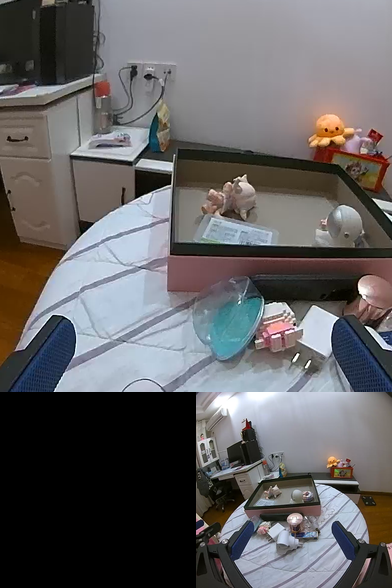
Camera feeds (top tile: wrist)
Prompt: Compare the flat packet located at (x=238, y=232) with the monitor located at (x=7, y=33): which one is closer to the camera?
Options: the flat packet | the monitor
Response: the flat packet

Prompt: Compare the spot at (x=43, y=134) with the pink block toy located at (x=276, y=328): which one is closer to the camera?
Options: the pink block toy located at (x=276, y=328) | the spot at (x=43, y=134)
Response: the pink block toy located at (x=276, y=328)

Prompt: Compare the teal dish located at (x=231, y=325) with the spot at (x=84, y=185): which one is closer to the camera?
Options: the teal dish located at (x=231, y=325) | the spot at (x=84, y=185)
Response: the teal dish located at (x=231, y=325)

